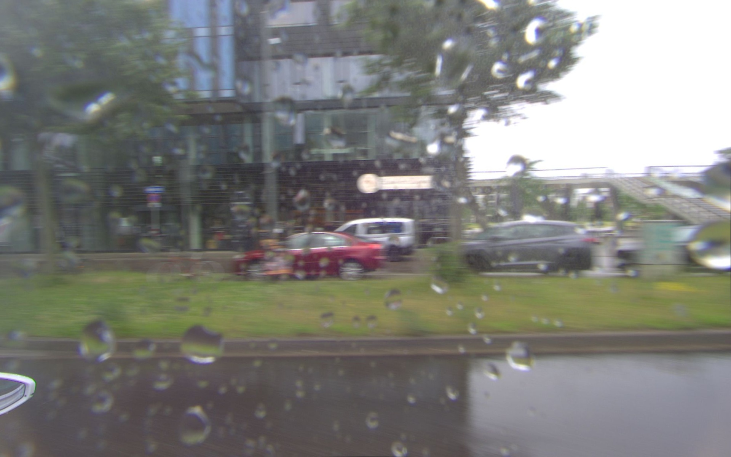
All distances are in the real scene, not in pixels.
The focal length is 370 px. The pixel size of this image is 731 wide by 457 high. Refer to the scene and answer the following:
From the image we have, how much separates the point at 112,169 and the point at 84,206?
267 cm

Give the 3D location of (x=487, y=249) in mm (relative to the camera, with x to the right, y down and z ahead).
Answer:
(3349, 361, 10270)

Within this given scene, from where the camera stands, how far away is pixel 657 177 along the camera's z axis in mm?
43273

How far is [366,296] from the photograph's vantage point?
7.21 metres

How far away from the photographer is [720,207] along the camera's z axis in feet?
89.9

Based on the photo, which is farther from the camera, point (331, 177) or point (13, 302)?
point (331, 177)

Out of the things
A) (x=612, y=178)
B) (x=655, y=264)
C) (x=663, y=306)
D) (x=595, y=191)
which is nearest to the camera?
(x=663, y=306)

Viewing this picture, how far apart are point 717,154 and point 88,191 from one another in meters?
84.9

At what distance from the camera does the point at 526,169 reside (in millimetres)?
38739

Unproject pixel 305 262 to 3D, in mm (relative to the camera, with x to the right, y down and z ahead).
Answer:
(-1729, 756, 10626)

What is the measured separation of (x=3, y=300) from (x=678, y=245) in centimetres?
1411

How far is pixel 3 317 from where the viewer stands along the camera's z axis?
5.85 m

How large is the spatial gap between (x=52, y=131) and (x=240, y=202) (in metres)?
13.9

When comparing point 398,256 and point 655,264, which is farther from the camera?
point 398,256

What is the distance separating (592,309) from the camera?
17.9ft

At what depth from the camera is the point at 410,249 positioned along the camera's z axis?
52.2ft

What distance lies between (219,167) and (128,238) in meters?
8.07

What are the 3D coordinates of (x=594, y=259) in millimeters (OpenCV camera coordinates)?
(6201, 613, 10128)

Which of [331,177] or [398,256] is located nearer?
[398,256]

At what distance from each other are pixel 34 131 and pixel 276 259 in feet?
22.4

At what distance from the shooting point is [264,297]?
718 centimetres

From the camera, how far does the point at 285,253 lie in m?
9.26

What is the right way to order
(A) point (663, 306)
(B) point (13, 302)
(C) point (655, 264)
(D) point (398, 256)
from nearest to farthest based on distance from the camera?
(A) point (663, 306)
(B) point (13, 302)
(C) point (655, 264)
(D) point (398, 256)
